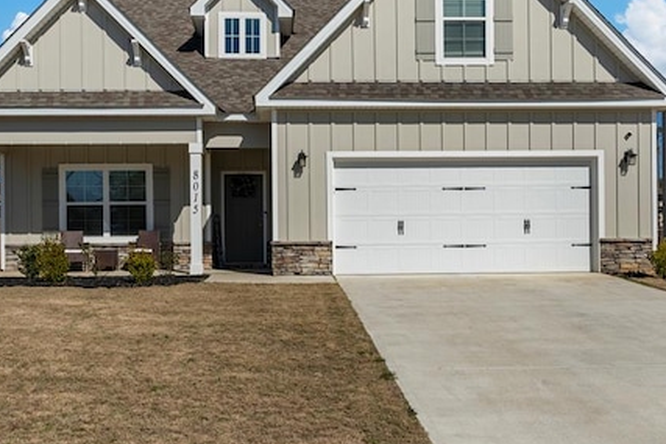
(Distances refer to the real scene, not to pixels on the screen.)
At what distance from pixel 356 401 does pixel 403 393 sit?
52 cm

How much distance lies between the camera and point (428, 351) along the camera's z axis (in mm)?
8102

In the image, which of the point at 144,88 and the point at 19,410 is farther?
the point at 144,88

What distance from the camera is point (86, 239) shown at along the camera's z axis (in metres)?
15.5

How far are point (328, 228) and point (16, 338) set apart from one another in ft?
21.7

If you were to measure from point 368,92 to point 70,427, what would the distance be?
30.9 ft

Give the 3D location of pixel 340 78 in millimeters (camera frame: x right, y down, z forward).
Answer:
(145, -2755, 13894)

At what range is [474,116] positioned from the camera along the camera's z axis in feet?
45.4

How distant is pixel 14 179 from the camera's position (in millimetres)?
15533

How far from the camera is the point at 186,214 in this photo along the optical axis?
51.5 feet

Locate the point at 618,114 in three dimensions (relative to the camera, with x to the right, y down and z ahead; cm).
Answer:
(542, -206, 1402)

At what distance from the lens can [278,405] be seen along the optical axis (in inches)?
240

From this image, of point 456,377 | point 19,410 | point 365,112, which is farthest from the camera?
point 365,112

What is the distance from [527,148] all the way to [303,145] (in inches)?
168

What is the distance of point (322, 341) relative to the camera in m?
8.35

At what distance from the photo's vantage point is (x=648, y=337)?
8.93 m

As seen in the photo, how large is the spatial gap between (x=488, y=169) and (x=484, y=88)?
1.55 m

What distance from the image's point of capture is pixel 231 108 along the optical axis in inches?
580

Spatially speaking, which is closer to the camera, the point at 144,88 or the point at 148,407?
the point at 148,407

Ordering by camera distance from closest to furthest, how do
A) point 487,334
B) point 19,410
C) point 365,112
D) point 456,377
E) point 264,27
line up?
1. point 19,410
2. point 456,377
3. point 487,334
4. point 365,112
5. point 264,27

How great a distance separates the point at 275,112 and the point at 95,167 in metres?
4.62

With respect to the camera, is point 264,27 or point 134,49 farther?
point 264,27

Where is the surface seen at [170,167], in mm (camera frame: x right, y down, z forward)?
(-3532, -1189, 15682)
